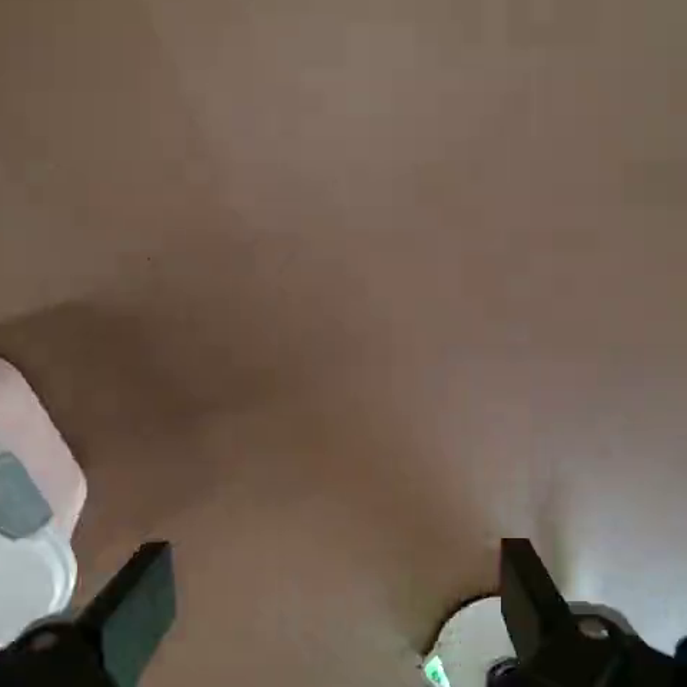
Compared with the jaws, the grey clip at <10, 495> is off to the left.
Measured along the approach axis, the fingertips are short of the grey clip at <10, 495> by 26 cm.
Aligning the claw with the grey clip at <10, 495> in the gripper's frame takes 27 cm left and 9 cm down.
